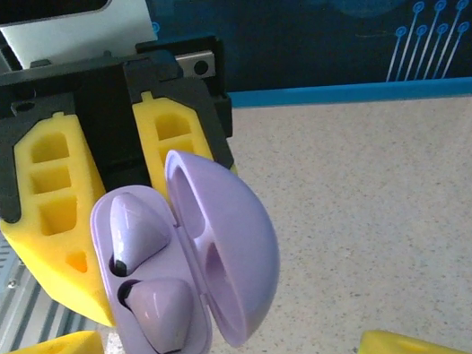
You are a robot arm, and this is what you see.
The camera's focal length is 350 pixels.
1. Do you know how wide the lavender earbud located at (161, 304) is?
0.01 meters
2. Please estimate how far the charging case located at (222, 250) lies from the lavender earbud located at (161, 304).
0.02 meters
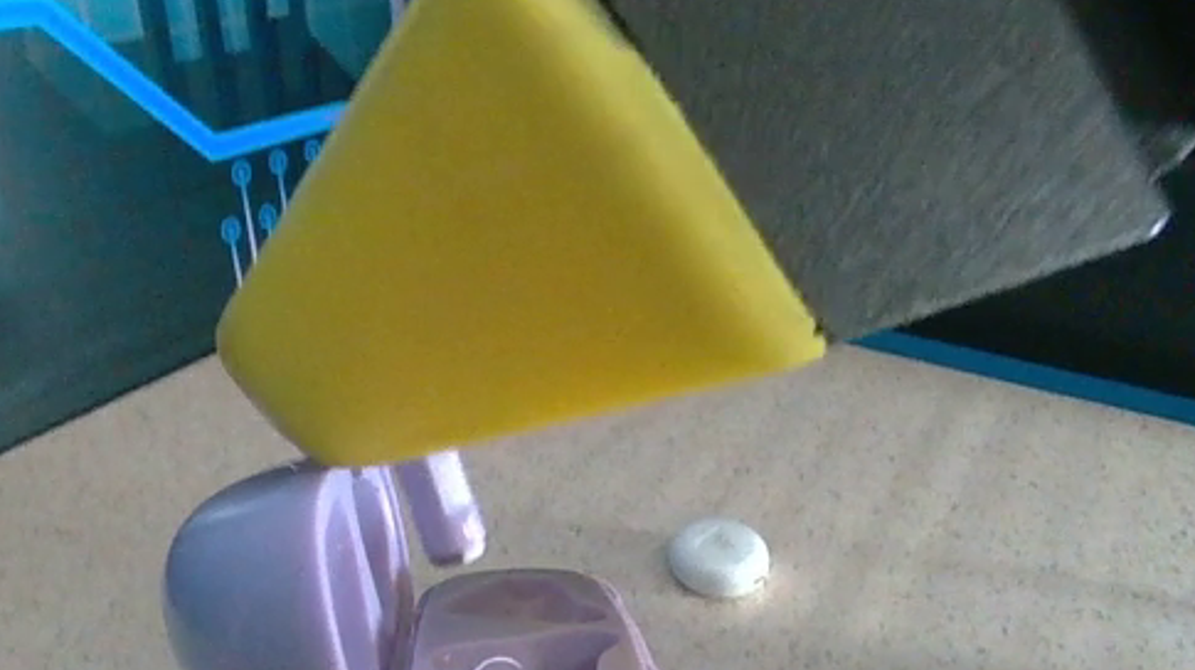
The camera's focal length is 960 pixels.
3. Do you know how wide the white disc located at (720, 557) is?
0.05 meters
